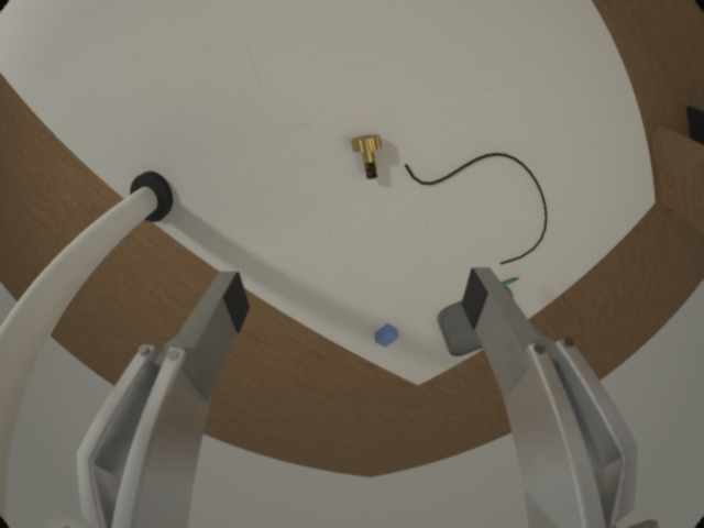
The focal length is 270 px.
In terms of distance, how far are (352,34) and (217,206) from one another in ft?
1.057

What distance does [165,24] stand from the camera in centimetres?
20.8

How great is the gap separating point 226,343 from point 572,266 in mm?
657

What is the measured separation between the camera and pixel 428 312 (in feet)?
1.728

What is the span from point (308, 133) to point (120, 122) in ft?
1.105

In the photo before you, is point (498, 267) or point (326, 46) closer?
point (326, 46)

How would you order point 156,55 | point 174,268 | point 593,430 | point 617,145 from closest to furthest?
point 593,430, point 156,55, point 617,145, point 174,268

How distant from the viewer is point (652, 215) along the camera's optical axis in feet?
3.439

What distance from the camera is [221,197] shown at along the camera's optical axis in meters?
0.380

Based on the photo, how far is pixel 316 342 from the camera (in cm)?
164.0

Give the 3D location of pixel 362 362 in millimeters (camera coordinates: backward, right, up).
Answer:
(-1771, 72, -679)

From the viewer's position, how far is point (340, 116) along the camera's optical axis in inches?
12.49

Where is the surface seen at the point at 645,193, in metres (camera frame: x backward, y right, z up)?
(-0.341, 0.688, 0.166)

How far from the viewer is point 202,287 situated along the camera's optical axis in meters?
1.381

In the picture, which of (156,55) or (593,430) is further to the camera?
(156,55)

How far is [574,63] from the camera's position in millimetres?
233

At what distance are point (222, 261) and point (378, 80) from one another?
389mm
